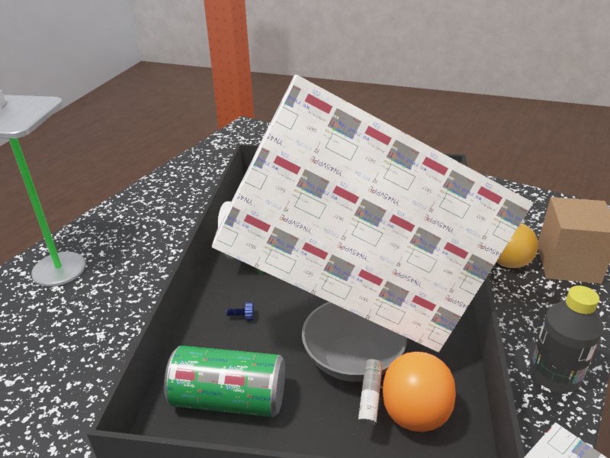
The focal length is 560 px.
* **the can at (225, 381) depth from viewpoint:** 58.7 cm.
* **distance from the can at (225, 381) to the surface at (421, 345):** 25.7 cm.
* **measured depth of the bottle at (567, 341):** 59.9 cm.
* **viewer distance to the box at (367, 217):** 58.4 cm.
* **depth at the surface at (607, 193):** 238.6 cm.
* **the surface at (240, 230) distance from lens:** 58.0 cm.
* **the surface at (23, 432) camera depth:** 61.2 cm.
